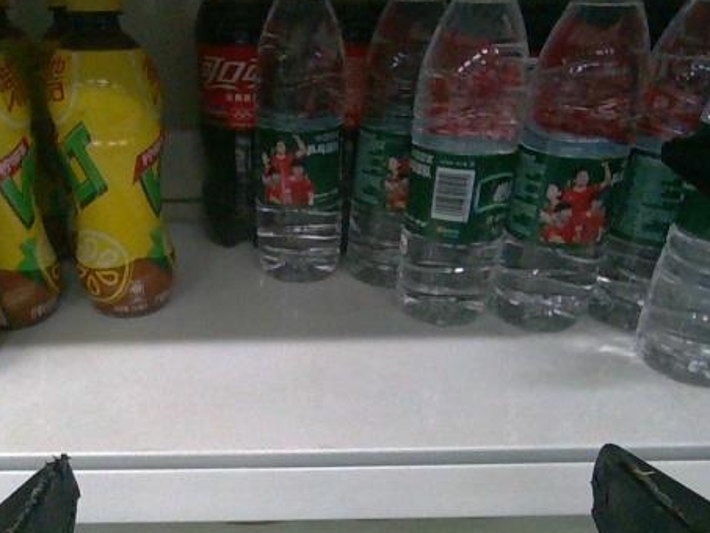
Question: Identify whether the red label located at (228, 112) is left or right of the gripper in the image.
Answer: left

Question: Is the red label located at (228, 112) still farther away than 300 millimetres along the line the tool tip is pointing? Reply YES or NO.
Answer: YES

